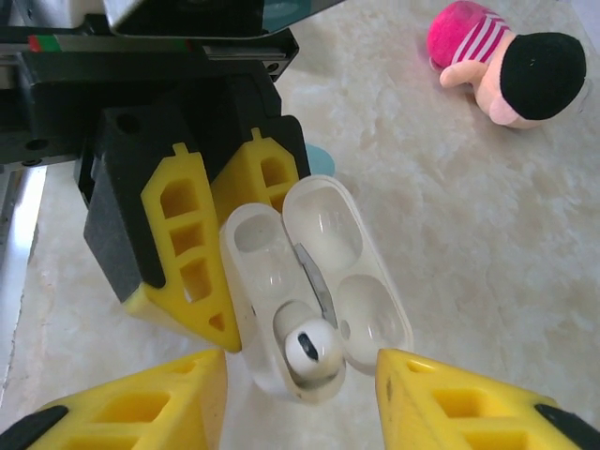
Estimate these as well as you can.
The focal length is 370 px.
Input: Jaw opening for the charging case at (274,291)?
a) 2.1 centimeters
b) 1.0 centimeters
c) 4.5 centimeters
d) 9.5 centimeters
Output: c)
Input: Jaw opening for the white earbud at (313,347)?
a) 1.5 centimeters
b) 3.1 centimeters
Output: a)
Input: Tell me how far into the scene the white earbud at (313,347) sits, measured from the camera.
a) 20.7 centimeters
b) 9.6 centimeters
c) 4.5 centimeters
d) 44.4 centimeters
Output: b)
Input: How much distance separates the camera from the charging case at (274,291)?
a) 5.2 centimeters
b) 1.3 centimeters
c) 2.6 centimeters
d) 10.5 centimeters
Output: d)
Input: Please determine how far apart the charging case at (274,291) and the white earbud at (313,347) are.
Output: 1.9 centimeters
